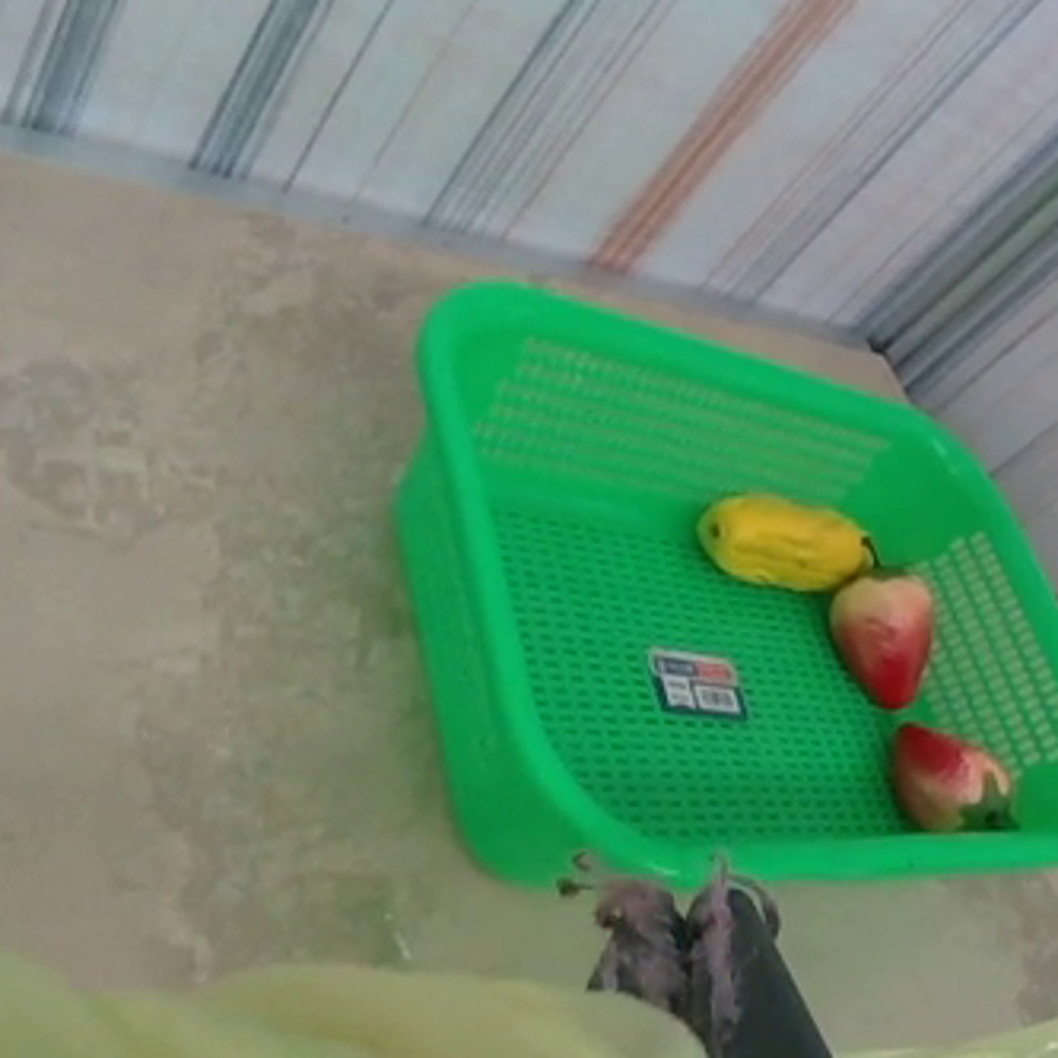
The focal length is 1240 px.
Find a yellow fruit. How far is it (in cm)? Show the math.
Position in the image: (783, 544)
Endpoints: (778, 586), (793, 502)
Span in pixels = sqrt((793 - 778)^2 + (586 - 502)^2) = 85 px
True span: about 4.5 cm
Depth = focal length * true span / span in pixels = 1240 * 4.5 / 85 = 65.6 cm
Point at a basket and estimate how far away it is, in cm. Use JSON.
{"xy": [586, 427], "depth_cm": 58.6}
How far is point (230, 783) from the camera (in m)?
0.423
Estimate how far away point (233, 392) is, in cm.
52.8
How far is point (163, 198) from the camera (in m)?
0.570
